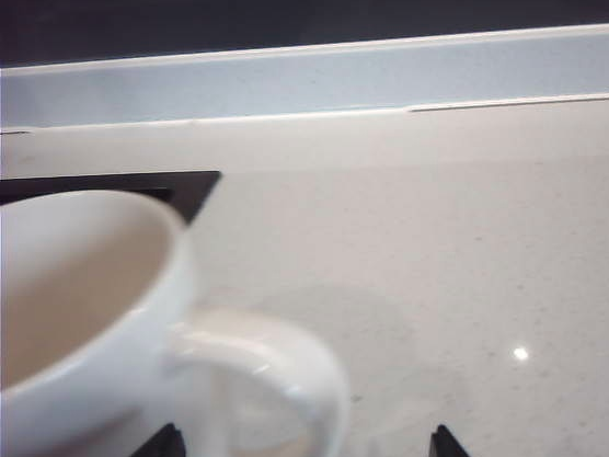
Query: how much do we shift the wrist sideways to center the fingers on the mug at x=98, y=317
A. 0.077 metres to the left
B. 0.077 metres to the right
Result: A.
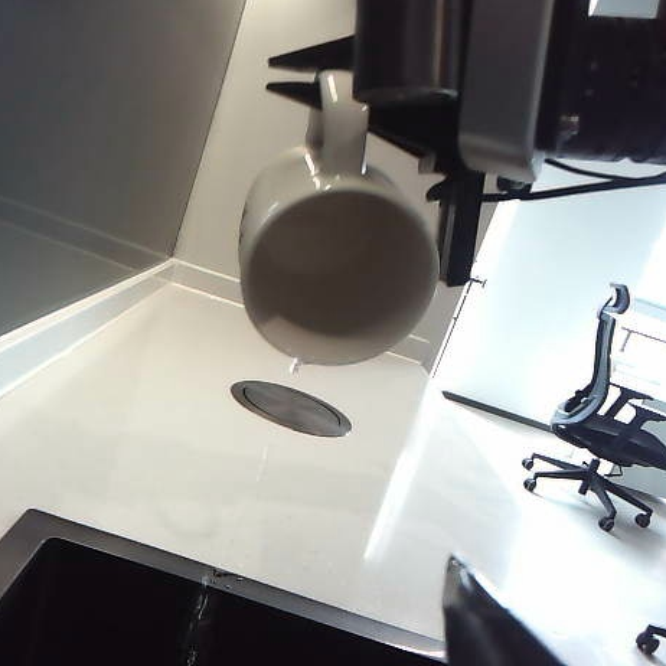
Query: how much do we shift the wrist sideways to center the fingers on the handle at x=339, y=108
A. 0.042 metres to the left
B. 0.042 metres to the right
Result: B.
